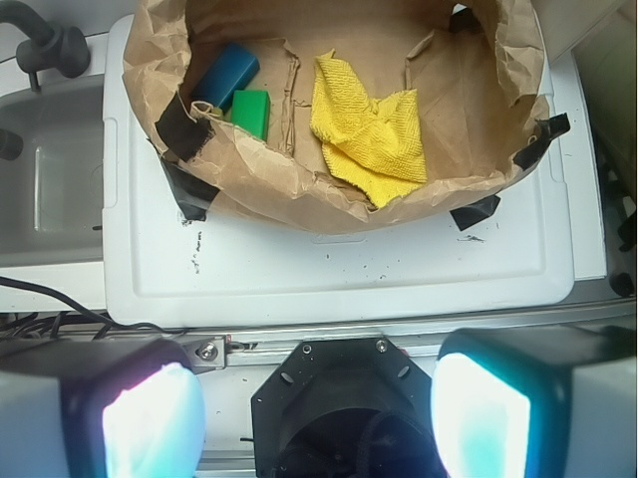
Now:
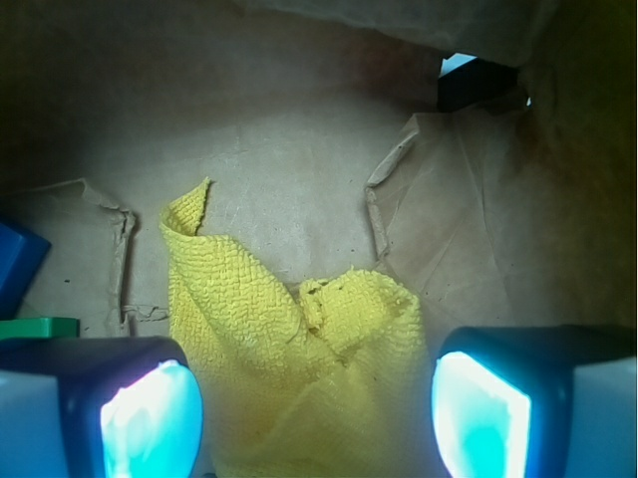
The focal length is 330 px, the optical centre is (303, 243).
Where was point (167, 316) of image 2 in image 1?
[309, 103]
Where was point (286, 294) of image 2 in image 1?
[365, 92]
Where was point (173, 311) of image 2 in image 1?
[314, 99]
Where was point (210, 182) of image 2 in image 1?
[334, 51]
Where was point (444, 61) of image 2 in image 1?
[454, 7]
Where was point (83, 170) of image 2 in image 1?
[276, 37]
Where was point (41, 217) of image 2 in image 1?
[255, 55]
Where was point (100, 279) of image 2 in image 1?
[281, 85]
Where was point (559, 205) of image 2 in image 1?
[495, 79]
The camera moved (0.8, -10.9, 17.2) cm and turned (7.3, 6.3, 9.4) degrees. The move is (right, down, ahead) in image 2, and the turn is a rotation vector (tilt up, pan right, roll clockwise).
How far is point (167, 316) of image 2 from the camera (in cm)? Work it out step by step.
Same point in image 1: (309, 103)
Lens distortion: small
Without the rotation = (309, 103) rotated by (-7.3, -6.3, -9.4) degrees = (254, 153)
Disparity in y = 153 - 316 = -163 px
Pixels from centre = 153 - 243 = -90 px
Depth = (focal length * move down - pixels from centre * move ahead) / disparity = (330 * (-10.9) - (-90) * 17.2) / (-163) = (-3597 - (-1548)) / (-163) = -2049 / (-163) = 12.6 cm
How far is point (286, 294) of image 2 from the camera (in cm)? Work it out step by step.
Same point in image 1: (365, 92)
Lens distortion: small
Without the rotation = (365, 92) rotated by (-7.3, -6.3, -9.4) degrees = (306, 137)
Disparity in y = 137 - 294 = -157 px
Pixels from centre = 137 - 243 = -106 px
Depth = (focal length * move down - pixels from centre * move ahead) / disparity = (330 * (-10.9) - (-106) * 17.2) / (-157) = (-3597 - (-1823.2)) / (-157) = -1773.8 / (-157) = 11.3 cm
